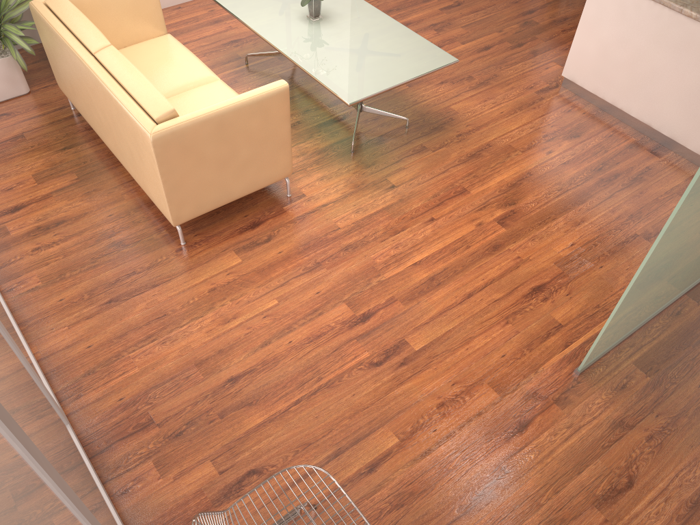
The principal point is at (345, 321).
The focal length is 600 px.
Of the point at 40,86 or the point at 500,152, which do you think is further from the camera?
the point at 40,86

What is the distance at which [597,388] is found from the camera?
10.4ft

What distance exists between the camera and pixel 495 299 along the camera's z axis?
3515 mm

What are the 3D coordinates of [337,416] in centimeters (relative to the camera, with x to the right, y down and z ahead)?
(-4, 48, 301)

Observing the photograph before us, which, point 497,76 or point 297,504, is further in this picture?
point 497,76

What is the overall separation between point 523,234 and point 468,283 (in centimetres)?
59

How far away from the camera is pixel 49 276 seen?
139 inches

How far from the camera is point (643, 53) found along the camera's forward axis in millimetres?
4270

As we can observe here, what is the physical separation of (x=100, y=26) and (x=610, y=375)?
4.01 meters

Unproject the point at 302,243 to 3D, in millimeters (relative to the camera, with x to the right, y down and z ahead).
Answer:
(-268, -481, 3749)

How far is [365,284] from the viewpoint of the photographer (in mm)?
3556

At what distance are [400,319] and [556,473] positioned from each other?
3.75 ft

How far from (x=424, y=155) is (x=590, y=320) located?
170 cm

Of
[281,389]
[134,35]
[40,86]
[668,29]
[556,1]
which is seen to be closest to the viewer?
[281,389]

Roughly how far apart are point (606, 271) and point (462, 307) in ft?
3.17

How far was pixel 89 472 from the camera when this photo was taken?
8.16 feet

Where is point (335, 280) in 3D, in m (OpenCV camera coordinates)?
(-0.06, -0.24, 3.57)

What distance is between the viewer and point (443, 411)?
3047 millimetres

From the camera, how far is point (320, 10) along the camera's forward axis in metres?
4.32

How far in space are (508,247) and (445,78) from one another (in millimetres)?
1964

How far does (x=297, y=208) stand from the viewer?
3.94 metres

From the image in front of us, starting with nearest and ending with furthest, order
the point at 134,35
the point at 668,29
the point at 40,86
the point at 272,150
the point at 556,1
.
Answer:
1. the point at 272,150
2. the point at 668,29
3. the point at 134,35
4. the point at 40,86
5. the point at 556,1

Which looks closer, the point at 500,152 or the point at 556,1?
the point at 500,152
